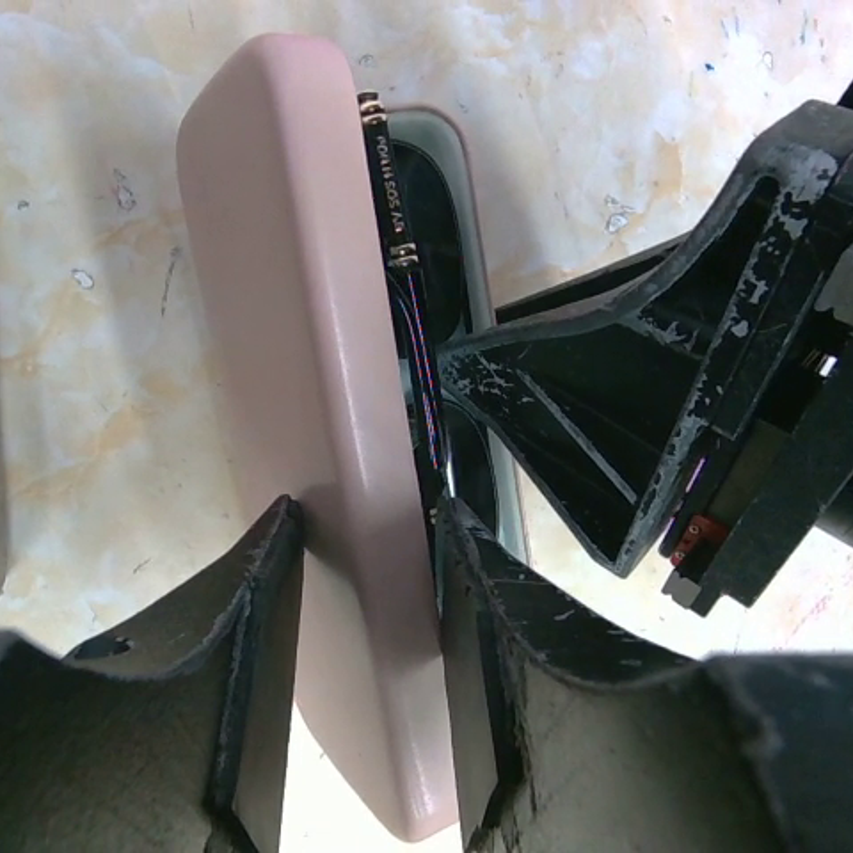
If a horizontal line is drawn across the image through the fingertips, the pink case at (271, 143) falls above it.
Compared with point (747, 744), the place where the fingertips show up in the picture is higher.
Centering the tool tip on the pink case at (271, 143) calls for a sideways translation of 2 cm left.
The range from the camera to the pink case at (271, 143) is 12 cm.
